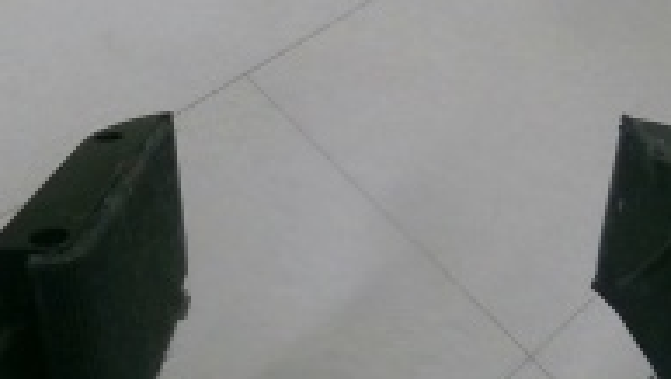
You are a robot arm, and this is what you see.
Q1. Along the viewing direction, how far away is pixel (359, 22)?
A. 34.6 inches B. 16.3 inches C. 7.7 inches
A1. C

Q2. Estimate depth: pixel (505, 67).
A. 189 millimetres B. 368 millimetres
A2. A

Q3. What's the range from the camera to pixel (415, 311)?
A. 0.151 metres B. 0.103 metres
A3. A

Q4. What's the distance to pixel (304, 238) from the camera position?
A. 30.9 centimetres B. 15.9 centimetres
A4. B

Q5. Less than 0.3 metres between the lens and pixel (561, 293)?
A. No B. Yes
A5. B

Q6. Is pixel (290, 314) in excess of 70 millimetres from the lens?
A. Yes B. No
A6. A

